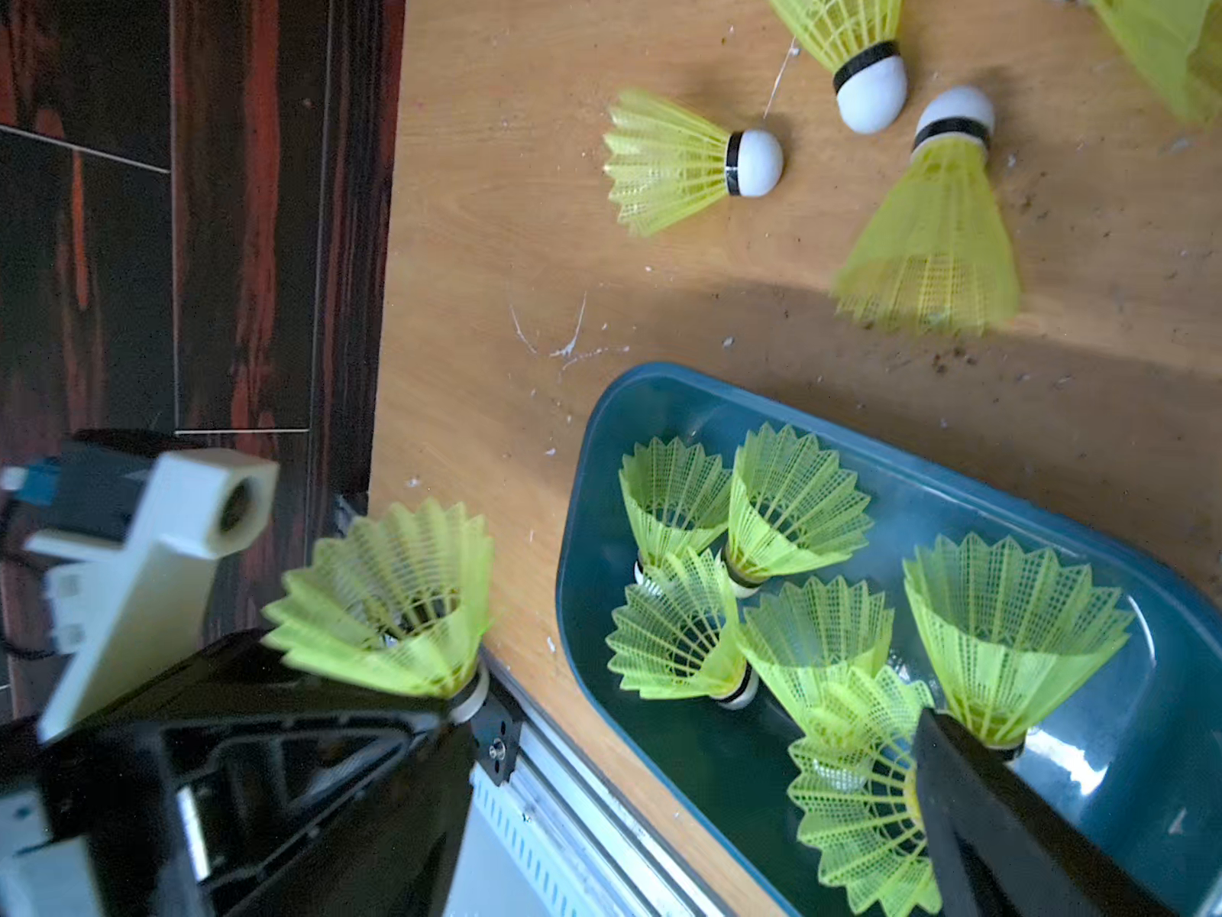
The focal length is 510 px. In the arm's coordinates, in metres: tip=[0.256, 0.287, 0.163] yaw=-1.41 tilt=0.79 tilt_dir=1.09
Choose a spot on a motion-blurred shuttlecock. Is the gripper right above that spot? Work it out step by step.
Motion-blurred shuttlecock: at (842, 30)
Spot straight below the gripper: (910, 580)
Error right in the picture ≈ -0.022 m
Error up in the picture ≈ 0.206 m
Picture right, in the arm's axes = (cos(yaw), sin(yaw)) = (cos(-1.41), sin(-1.41)) = (0.160, -0.987)
Picture up, in the arm's axes = (-sin(yaw), cos(yaw)) = (0.987, 0.160)
Move = error right · picture right + error up · picture up = -0.022 · (0.160, -0.987) + 0.206 · (0.987, 0.160) = (0.200, 0.055) m
New position = tip + move = (0.256, 0.287) + (0.200, 0.055) = (0.456, 0.342) m
Length of the move = √(0.200² + 0.055²) = 0.207 m
Lined up (within 0.02 m)? 0.207 ≥ 0.02, so no
